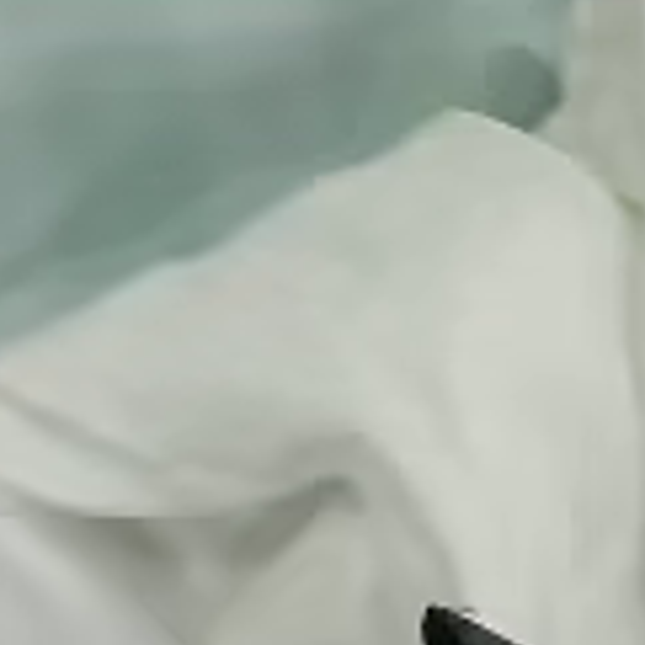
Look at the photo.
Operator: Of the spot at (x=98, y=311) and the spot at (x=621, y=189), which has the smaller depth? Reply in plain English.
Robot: I'd say the spot at (x=98, y=311).
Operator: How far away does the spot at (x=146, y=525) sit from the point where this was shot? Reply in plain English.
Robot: Looks like 296 millimetres.
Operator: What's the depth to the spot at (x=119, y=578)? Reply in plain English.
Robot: Its depth is about 293 millimetres.
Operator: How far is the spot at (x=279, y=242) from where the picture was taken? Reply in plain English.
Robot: Roughly 315 millimetres.
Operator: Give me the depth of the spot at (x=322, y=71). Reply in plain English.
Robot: The spot at (x=322, y=71) sits about 317 millimetres away.
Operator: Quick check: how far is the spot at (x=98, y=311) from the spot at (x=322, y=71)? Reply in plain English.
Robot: Roughly 82 millimetres.
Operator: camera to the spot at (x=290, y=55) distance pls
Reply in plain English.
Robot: Depth: 312 millimetres.
